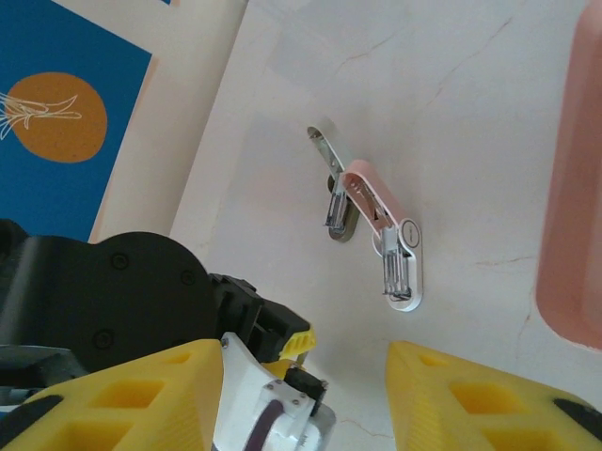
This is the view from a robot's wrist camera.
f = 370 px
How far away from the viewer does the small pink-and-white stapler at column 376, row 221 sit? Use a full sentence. The camera is separated from the small pink-and-white stapler at column 376, row 221 by 27.7 centimeters.
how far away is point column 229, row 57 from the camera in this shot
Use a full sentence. The camera's distance to point column 229, row 57 comes out to 83.4 centimeters.
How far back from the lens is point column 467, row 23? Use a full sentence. From the viewpoint of this photo, point column 467, row 23 is 30.0 centimeters away.
